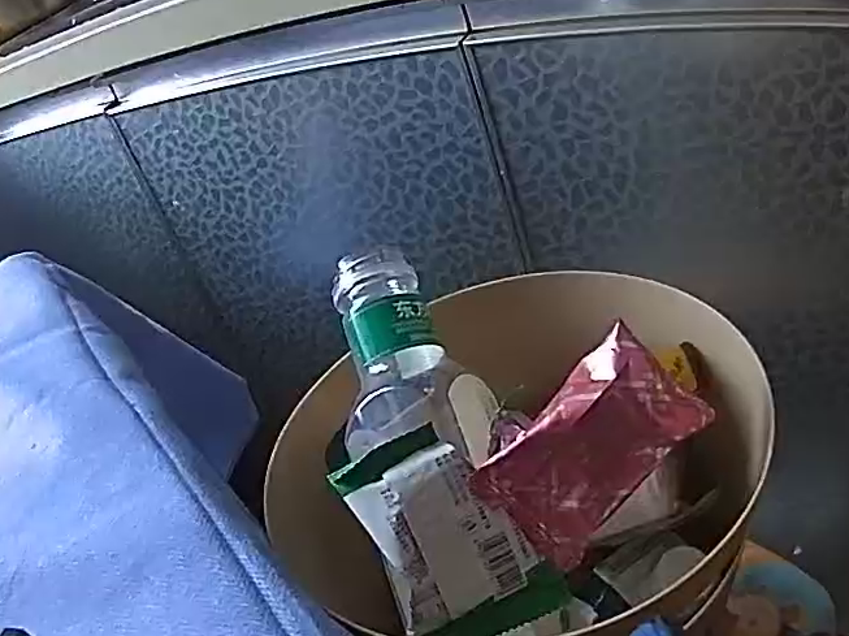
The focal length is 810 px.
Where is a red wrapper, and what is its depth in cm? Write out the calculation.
Position in the image: (620, 412)
Opposite edges: (519, 526), (664, 371)
Span in the image = √((664 − 519)² + (526 − 371)²) = 212 px
Physical span ≈ 7.7 cm
Depth = focal length × physical span ÷ span in the image = 810 × 7.7 ÷ 212 = 29.4 cm
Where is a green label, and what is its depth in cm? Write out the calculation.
Position in the image: (389, 325)
Opposite edges: (350, 338), (427, 315)
Span in the image = √((427 − 350)² + (338 − 315)²) = 80 px
Physical span ≈ 3.6 cm
Depth = focal length × physical span ÷ span in the image = 810 × 3.6 ÷ 80 = 36.5 cm
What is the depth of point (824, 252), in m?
0.436
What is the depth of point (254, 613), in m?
0.237
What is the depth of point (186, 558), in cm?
26.1
